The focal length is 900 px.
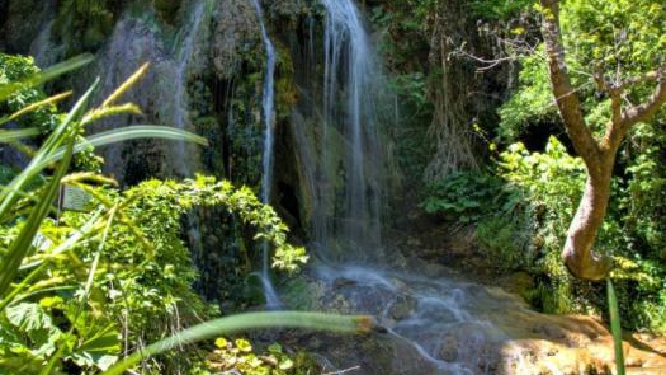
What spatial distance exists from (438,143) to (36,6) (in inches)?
276

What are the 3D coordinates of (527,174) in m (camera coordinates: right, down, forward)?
(2.77, -0.18, 12.88)

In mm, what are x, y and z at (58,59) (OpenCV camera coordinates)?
(-4038, -1888, 13114)

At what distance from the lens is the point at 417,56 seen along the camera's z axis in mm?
16637

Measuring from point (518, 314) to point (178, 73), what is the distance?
217 inches

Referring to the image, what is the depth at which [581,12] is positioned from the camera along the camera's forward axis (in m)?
13.6

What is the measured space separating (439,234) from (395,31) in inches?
163

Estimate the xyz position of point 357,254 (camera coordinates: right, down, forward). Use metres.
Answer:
(0.37, 1.03, 13.81)

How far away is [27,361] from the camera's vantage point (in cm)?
112

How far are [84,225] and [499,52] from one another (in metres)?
15.0

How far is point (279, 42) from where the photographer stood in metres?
13.5

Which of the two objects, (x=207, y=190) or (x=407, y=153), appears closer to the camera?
(x=207, y=190)

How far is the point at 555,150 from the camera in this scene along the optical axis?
13.0 m

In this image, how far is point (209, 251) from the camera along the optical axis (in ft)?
35.8

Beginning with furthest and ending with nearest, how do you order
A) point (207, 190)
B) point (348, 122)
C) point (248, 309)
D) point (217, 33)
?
point (348, 122), point (217, 33), point (248, 309), point (207, 190)

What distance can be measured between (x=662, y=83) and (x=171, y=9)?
7105 millimetres

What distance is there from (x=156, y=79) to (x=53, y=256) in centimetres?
1145

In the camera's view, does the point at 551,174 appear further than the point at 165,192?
Yes

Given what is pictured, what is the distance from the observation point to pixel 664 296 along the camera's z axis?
40.5ft

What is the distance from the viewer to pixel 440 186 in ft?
48.9

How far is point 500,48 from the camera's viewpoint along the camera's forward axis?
15.6 m

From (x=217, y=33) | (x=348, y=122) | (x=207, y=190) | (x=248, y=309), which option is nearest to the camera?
(x=207, y=190)

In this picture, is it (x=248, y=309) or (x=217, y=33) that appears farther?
(x=217, y=33)
